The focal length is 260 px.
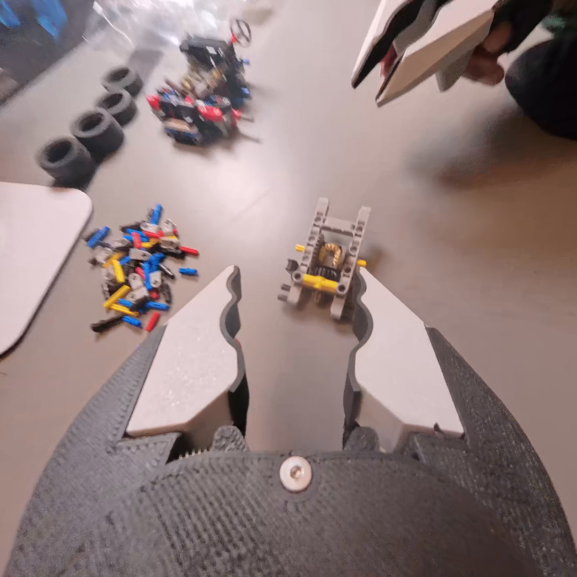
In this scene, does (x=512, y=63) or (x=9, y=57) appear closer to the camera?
(x=512, y=63)

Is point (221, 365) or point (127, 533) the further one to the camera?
point (221, 365)

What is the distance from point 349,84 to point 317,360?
0.976 feet

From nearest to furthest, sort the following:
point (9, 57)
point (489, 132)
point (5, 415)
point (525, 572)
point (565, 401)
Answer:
point (525, 572) → point (565, 401) → point (5, 415) → point (489, 132) → point (9, 57)

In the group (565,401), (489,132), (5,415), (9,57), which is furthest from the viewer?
(9,57)

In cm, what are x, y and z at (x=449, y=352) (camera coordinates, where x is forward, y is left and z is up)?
(8.0, -5.0, -2.0)

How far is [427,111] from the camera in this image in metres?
0.263

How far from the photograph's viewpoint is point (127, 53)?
36.3 cm

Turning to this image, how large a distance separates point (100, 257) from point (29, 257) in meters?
0.072

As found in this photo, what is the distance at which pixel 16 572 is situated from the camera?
42 mm

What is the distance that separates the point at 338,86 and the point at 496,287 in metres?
0.262

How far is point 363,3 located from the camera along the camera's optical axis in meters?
0.347

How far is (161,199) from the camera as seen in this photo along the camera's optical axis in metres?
0.259

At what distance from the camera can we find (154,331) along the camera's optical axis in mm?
90

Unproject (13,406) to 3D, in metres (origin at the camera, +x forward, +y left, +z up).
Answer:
(0.198, 0.200, -0.087)

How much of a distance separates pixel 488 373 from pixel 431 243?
4.01 inches

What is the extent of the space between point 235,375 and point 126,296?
0.190 m

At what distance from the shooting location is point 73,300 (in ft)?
0.746

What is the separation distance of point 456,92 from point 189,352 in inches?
13.84

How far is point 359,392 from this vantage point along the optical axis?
6.9 cm

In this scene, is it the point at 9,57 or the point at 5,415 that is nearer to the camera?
the point at 5,415

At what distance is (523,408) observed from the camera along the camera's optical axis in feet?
0.515

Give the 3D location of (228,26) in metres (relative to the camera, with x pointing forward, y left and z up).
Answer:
(0.339, 0.074, 0.326)
